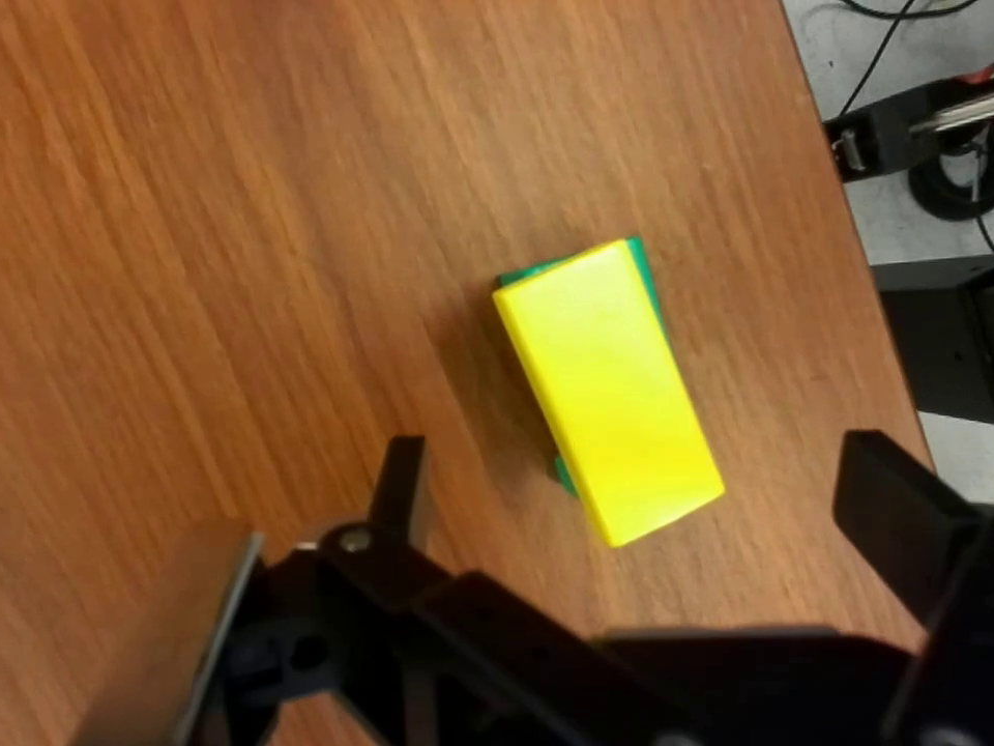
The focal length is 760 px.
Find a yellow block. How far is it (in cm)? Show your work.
Pixel: (578, 314)
Edges: (557, 266), (669, 522)
Size in the image = sqrt((669 - 557)^2 + (522 - 266)^2) = 279 px
Actual size ≈ 5.8 cm
Distance from the camera = focal length * actual size / size in the image = 760 * 5.8 / 279 = 15.8 cm
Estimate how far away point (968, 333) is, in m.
0.39
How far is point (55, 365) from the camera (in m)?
0.18
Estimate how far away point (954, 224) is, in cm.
113.1
